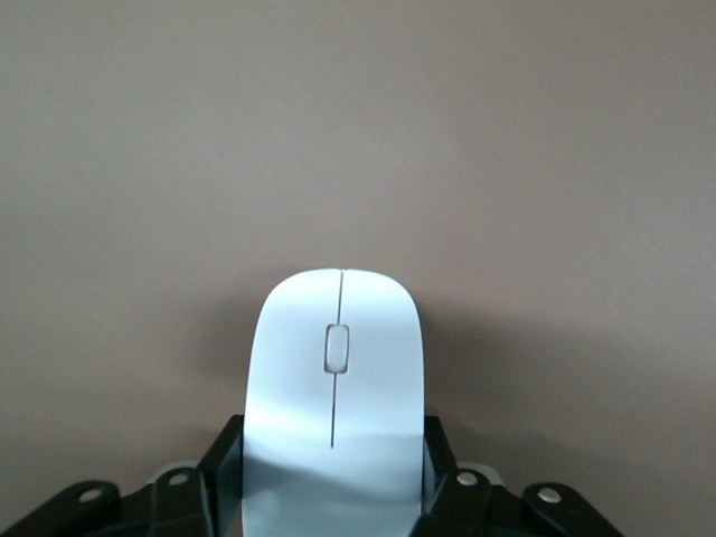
| the spot at (682,231) z-depth | 7 in |
| farther from lens, the mouse located at (335,392) or the spot at (319,156) | the spot at (319,156) |
| distance from camera to the spot at (518,92) | 7 in |
| distance from camera to the spot at (58,250) | 7 in |
| the spot at (619,161) depth value | 7 in |
| the spot at (271,150) depth from viewpoint | 7 in |
| sensor-to-spot at (359,83) distance | 7 in |
